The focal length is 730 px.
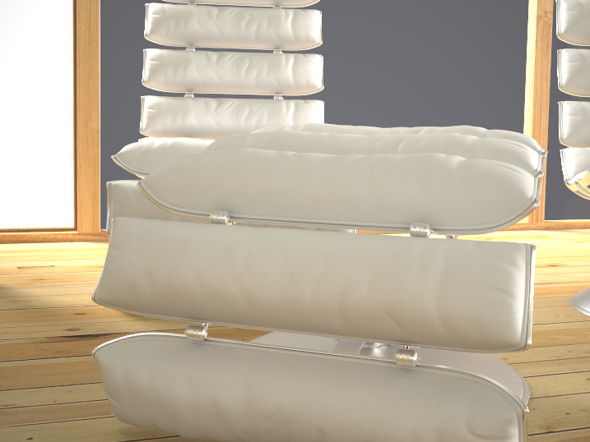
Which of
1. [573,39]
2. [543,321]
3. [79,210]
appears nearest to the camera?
[543,321]

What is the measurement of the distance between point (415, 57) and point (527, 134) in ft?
2.07

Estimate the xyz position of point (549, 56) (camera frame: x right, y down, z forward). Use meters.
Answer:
(1.11, -0.72, 3.10)

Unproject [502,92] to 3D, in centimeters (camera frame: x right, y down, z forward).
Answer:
(89, -55, 309)

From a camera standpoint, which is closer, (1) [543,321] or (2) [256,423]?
(2) [256,423]

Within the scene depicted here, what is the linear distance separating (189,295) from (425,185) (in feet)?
1.08

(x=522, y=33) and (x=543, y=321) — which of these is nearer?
(x=543, y=321)

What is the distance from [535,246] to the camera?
0.83m

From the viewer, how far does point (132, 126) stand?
271 cm

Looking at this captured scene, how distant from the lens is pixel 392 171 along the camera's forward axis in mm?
954

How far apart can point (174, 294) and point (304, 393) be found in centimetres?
20

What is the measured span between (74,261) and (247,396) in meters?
1.53

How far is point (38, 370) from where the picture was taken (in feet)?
4.26

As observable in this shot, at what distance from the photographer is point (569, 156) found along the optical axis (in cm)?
191

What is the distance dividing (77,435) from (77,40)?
1891 millimetres

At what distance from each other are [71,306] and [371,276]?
3.62ft

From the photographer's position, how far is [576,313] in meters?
1.73

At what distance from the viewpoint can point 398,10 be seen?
292 centimetres

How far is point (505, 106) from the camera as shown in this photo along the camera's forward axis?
3.10m

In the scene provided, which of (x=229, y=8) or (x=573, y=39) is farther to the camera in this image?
(x=229, y=8)

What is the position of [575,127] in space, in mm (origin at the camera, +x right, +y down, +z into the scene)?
(762, -253, 1941)

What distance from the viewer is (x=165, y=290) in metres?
0.93

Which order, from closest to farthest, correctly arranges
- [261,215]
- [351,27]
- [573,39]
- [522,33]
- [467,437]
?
[467,437], [261,215], [573,39], [351,27], [522,33]
